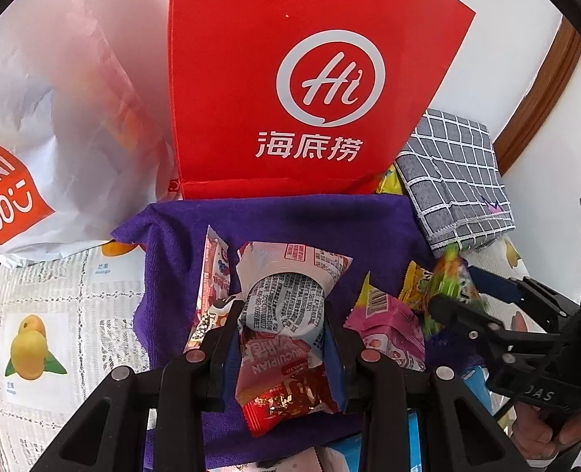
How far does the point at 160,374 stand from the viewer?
67mm

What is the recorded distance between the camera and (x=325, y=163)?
231 millimetres

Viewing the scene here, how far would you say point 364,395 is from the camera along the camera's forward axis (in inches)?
2.52

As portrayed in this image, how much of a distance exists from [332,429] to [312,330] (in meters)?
0.106

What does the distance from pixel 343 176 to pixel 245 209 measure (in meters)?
0.106

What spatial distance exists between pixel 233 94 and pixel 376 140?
5.45 inches

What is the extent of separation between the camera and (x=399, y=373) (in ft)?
0.217

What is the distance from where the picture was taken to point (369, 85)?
0.534 feet

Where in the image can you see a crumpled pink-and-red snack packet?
(286,344)

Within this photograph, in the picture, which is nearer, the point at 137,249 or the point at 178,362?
the point at 178,362

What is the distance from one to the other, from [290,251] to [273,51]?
12.3cm

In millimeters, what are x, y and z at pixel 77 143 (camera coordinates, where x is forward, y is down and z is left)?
(111, -61, 135)

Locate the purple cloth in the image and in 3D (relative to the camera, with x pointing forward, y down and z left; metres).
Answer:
[171, 271], at (0.189, 0.029, 0.097)

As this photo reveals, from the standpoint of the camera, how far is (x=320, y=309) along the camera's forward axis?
10.4cm

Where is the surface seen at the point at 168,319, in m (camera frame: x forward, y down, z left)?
(0.162, 0.061, 0.089)

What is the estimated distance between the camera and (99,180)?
0.146 metres

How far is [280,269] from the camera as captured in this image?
11.4 centimetres

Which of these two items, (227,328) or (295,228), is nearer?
(227,328)

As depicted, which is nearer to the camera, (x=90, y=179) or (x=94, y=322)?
(x=90, y=179)
